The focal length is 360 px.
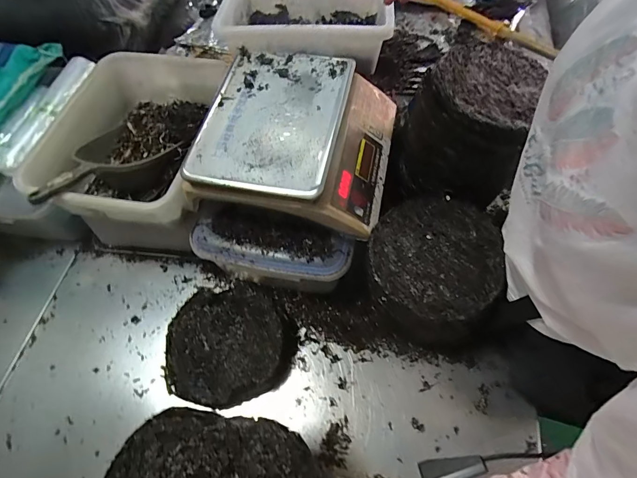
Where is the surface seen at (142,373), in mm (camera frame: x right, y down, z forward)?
(-348, 266, 704)

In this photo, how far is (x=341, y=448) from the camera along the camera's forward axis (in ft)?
2.050

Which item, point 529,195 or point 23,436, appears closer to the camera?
point 529,195

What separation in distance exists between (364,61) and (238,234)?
443 mm

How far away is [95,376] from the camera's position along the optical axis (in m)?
0.706

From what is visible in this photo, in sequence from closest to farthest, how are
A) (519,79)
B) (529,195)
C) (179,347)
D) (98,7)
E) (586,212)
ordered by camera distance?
(586,212) → (529,195) → (519,79) → (179,347) → (98,7)

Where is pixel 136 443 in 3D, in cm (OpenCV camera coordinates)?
(-30.2, 33.9, 59.0)

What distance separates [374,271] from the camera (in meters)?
0.563

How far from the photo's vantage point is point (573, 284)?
0.284 m

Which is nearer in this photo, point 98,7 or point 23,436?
point 23,436

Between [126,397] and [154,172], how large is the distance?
1.449ft

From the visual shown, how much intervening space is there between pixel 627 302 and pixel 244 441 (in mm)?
377

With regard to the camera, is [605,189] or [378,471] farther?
[378,471]

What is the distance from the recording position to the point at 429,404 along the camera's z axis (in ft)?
2.138

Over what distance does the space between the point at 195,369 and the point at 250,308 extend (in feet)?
0.464

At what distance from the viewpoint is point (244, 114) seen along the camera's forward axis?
628 millimetres

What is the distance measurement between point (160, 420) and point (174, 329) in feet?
0.493

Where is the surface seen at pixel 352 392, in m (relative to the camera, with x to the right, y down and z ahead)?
(0.063, 0.289, 0.669)

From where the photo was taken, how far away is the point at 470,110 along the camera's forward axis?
1.770 ft

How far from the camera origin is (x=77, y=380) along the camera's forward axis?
700 mm

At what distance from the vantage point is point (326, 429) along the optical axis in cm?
63.7

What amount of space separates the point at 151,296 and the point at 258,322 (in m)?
0.279

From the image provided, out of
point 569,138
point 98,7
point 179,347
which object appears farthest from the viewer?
point 98,7
